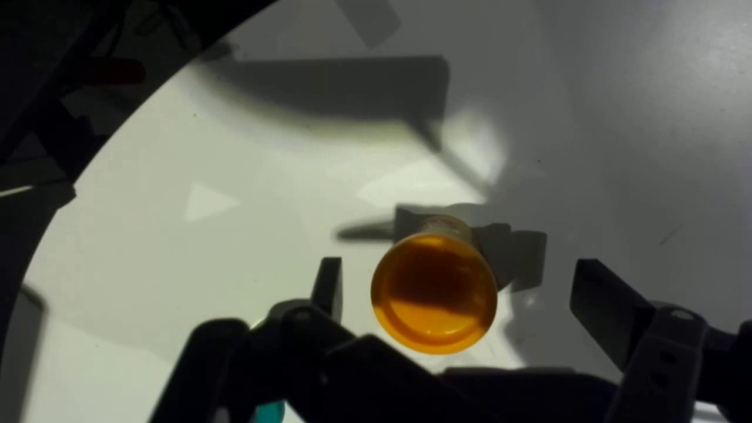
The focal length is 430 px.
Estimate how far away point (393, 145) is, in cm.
21.4
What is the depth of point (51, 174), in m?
0.26
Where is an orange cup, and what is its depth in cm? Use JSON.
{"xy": [435, 281], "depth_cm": 17.5}
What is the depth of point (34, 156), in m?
0.26
